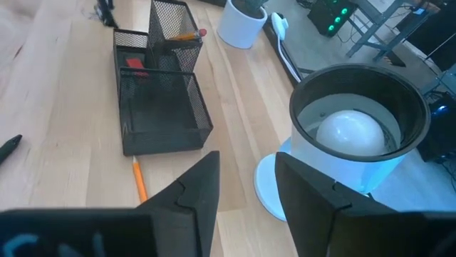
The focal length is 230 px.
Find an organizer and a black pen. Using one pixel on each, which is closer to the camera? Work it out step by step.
Organizer: at (165, 118), depth ≈ 33.5 cm
Black pen: at (11, 145), depth ≈ 23.8 cm
Comparison: 23.8 < 33.5
Closer: black pen
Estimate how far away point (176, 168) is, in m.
0.298
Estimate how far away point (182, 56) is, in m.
0.316
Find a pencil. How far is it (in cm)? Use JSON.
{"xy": [137, 170], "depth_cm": 27.6}
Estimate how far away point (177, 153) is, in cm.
31.3
